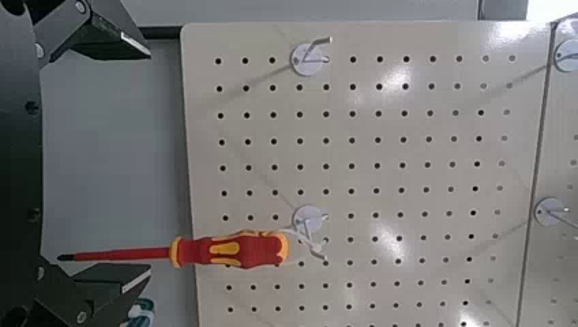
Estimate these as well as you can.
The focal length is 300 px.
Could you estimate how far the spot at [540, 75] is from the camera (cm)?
The camera is 32.2 cm from the spot at [540, 75].
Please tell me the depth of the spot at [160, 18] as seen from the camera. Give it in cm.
Around 33.1 cm.
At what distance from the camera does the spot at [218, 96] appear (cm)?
Approximately 32.1 cm.
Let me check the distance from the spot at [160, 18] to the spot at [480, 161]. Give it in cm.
Just about 39.8 cm.
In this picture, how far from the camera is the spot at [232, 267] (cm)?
It's about 35.0 cm away.
